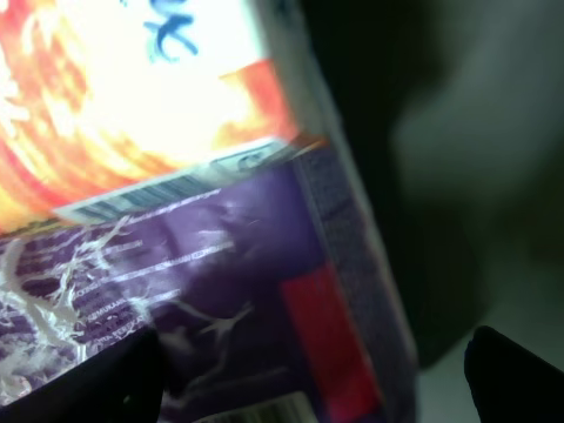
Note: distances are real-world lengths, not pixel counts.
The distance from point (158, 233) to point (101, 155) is 0.023 metres.
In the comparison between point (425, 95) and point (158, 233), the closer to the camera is point (158, 233).
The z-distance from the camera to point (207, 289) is 0.083 metres.
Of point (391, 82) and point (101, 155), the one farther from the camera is point (391, 82).
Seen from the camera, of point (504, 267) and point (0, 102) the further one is point (504, 267).
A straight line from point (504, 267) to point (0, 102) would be 0.137 metres long.
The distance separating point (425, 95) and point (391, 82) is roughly 0.012 metres.
